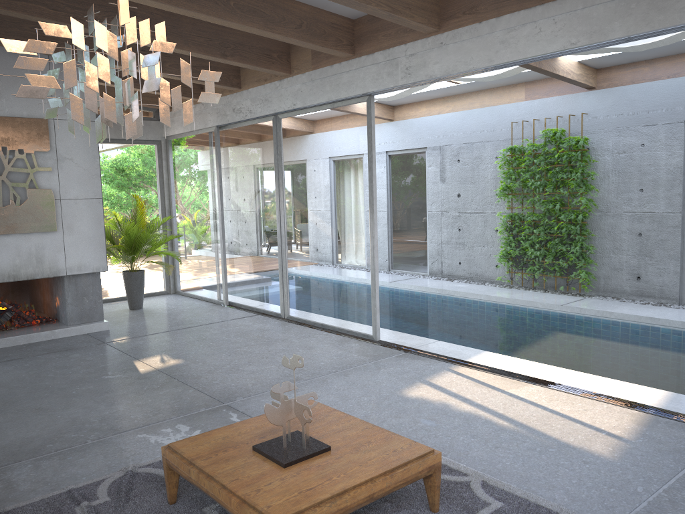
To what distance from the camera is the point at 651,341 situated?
660 cm

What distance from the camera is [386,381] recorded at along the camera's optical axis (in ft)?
17.5

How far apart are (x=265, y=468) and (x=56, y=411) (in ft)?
8.87

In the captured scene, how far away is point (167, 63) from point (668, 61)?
21.8ft

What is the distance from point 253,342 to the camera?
6870 millimetres

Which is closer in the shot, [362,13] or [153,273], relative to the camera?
[362,13]

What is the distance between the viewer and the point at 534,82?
957 cm

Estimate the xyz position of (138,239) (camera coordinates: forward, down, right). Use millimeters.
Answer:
(9030, -270, -3111)

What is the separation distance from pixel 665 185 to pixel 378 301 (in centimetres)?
450

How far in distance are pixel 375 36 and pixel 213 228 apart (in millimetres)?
4347

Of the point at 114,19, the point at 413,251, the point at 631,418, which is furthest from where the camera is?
the point at 413,251

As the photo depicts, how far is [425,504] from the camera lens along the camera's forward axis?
3.20 meters

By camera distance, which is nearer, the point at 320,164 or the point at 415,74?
the point at 415,74

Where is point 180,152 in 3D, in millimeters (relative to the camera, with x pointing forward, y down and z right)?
(9878, -1732, -2690)

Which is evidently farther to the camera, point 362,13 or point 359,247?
point 359,247

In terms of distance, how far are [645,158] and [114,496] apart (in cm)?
788

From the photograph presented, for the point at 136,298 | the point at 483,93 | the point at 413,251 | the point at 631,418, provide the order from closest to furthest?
1. the point at 631,418
2. the point at 136,298
3. the point at 483,93
4. the point at 413,251

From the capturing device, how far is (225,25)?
17.9 ft

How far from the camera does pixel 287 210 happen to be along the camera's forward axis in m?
7.84

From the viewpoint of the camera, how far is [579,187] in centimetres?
905

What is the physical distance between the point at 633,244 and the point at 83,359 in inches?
291

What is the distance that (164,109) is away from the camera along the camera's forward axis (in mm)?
2380

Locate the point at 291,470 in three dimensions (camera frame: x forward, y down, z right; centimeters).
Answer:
(290, 104, -25)
